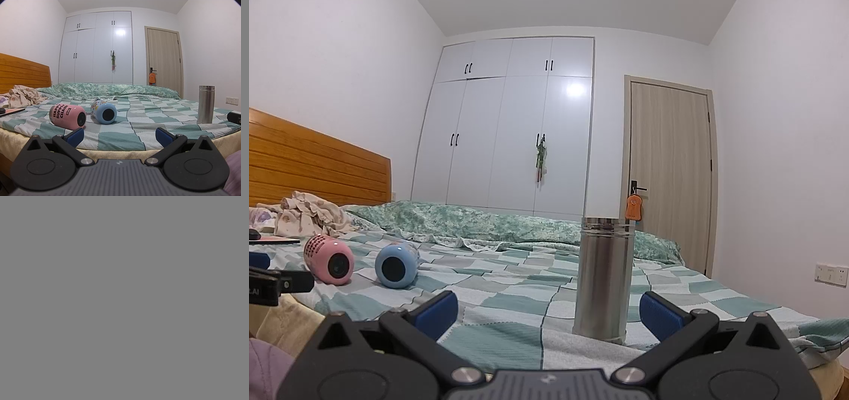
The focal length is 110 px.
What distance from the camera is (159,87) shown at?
4.401ft

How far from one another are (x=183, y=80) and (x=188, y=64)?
426 mm

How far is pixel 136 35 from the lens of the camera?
2279 mm

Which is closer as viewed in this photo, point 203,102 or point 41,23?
point 203,102

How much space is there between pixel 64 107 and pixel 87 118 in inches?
6.10

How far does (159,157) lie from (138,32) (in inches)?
109.08

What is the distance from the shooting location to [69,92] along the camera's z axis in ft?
3.993

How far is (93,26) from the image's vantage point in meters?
2.238

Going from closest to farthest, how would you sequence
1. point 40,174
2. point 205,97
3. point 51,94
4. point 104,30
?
1. point 40,174
2. point 205,97
3. point 51,94
4. point 104,30

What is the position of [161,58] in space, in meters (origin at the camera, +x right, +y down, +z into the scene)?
(0.923, -0.970, 2.330)

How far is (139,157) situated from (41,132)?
0.263 m

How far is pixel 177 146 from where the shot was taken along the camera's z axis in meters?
0.074

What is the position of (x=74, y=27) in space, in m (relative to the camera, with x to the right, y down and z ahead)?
(-1.191, -1.870, 2.228)

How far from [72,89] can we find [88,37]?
1.708m

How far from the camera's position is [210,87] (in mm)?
292

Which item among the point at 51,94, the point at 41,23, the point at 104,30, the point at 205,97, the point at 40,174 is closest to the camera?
the point at 40,174

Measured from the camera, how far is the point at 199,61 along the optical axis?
174.7 cm

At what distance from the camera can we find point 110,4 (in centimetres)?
208.1

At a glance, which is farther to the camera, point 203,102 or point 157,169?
point 203,102

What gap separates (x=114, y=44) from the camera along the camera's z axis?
7.518 feet

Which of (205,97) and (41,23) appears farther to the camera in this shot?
(41,23)

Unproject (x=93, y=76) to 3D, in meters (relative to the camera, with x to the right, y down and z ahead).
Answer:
(-0.590, -0.524, 2.348)

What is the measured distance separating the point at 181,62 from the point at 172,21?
1.219m
